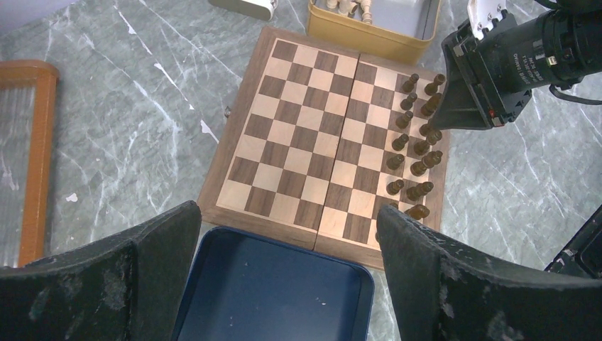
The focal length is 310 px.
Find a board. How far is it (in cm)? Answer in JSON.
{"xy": [310, 131], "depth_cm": 39.3}
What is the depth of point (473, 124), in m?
0.325
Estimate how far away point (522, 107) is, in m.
0.293
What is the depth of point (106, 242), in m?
0.095
